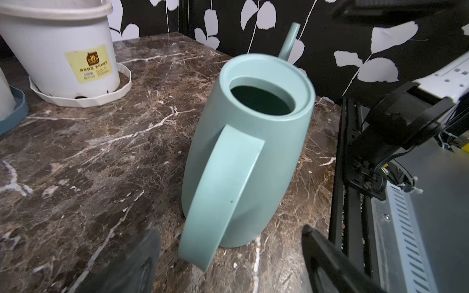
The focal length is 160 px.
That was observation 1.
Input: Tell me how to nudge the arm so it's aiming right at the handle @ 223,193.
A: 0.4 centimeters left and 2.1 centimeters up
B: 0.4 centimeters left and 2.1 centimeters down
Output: A
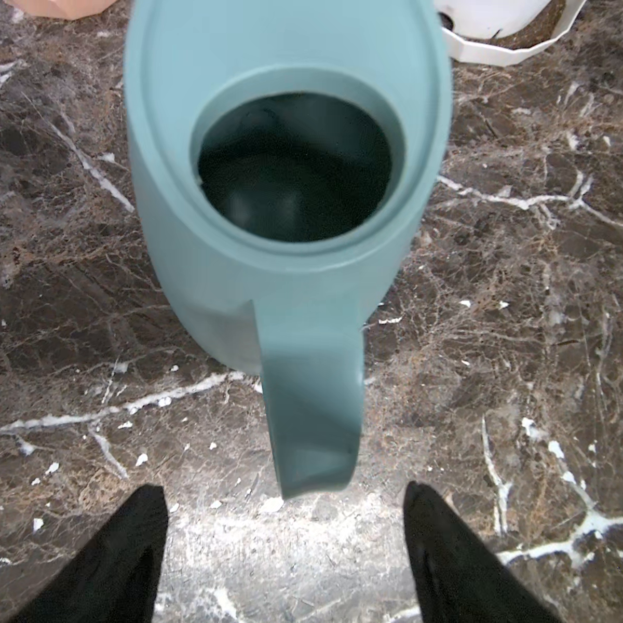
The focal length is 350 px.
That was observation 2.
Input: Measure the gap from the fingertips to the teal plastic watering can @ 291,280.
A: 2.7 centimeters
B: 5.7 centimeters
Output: B
